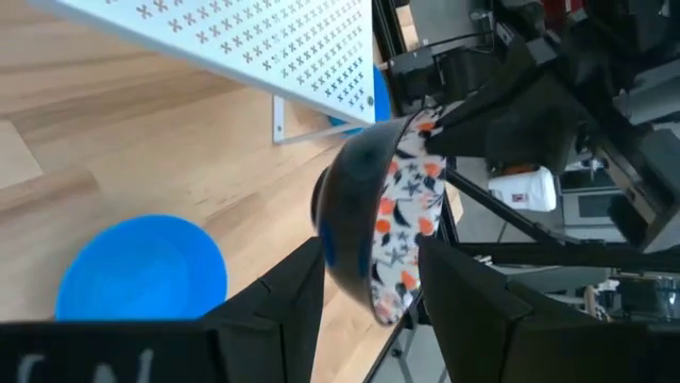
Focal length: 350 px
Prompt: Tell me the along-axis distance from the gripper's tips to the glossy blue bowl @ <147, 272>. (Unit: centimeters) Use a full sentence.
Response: The gripper's remaining advance to be level with the glossy blue bowl @ <147, 272> is 15.3 centimeters.

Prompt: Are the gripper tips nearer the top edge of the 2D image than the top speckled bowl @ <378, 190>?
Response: Nope.

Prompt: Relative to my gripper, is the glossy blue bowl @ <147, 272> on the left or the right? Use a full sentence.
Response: From the hand's current position, the glossy blue bowl @ <147, 272> is to the left.

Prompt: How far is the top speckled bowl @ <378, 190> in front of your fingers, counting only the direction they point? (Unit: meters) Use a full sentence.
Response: The approach depth from the fingertips to the top speckled bowl @ <378, 190> is about 0.037 meters.

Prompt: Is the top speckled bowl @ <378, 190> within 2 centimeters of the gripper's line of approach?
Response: Yep.

